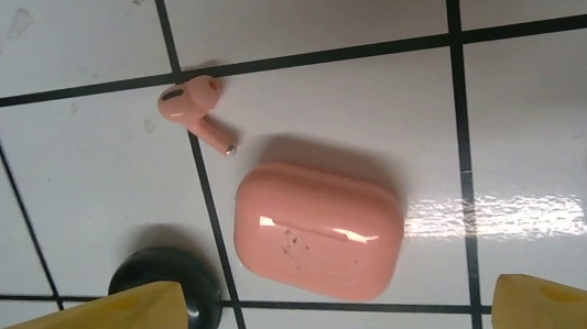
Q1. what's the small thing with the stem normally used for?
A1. it's normally worn in the ear to listen to audio wirelessly.

Q2. gripper aperture needed for the salmon-pink rounded plastic charging case at (318, 229), in m?
A2. ~0.059 m

Q3. How far away does the salmon-pink rounded plastic charging case at (318, 229) sit from the point where this was shot, in m?
A3. ~0.147 m

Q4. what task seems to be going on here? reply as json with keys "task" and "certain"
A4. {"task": "possibly picking up one of the items on the tiles with the gripper", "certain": false}

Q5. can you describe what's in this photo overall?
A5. a glossy pink case and a matching pink wireless earbud are lying on white tiles with dark grout lines. a dark rounded object sits near the bottom left, and yellowish gripper tips poke in at the bottom corners. light is reflecting brightly off the tiles on the right.

